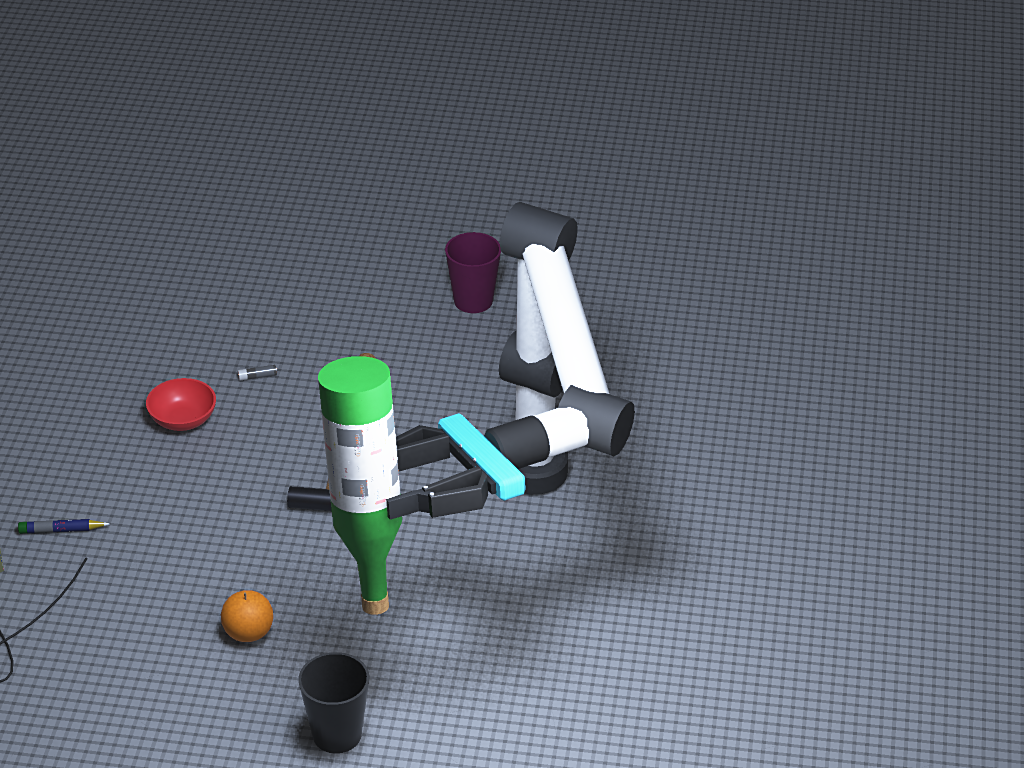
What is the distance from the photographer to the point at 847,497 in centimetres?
323.4

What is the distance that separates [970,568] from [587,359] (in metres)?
0.58

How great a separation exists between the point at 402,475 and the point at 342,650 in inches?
12.17

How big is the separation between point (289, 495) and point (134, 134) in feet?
2.80

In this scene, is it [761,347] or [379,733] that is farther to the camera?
[761,347]

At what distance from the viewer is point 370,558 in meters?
2.81

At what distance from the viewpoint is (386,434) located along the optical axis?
2.73 meters

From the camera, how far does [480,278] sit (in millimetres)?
3457

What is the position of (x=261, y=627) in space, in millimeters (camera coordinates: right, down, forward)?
(-293, 284, 3010)

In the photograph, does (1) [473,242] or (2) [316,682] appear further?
(1) [473,242]

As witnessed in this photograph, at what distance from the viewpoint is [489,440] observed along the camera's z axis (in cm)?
285.2

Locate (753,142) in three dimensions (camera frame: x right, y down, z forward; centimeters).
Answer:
(35.7, -35.7, 381.2)

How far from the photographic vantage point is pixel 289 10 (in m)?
4.08

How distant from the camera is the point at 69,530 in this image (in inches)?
124.84

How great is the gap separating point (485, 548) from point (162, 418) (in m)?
0.48

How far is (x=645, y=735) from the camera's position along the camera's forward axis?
2.93 m

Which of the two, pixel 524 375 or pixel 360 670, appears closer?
pixel 360 670

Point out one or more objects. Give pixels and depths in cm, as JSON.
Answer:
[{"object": "bowl", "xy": [181, 403], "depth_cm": 335.4}, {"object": "marker", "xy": [59, 526], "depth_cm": 316.8}]
